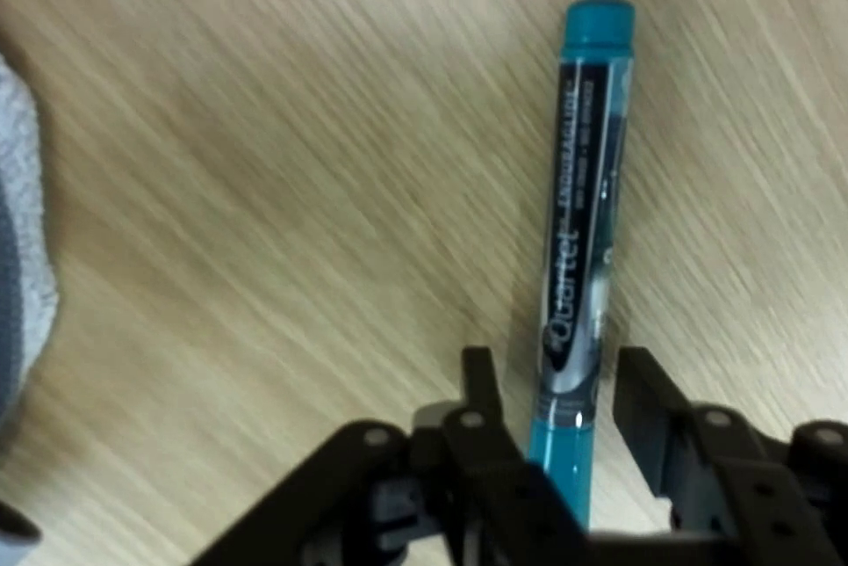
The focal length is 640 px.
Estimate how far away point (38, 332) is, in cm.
15.4
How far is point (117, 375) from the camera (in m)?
0.169
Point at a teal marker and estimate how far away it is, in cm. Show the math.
Position in the image: (585, 229)
Edge pixels: (547, 258), (611, 265)
Size in pixels = sqrt((611 - 547)**2 + (265 - 258)**2) = 64 px
Real size ~ 1.5 cm
Depth = focal length * real size / size in pixels = 640 * 1.5 / 64 = 15.0 cm
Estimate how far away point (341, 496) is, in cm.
10.2
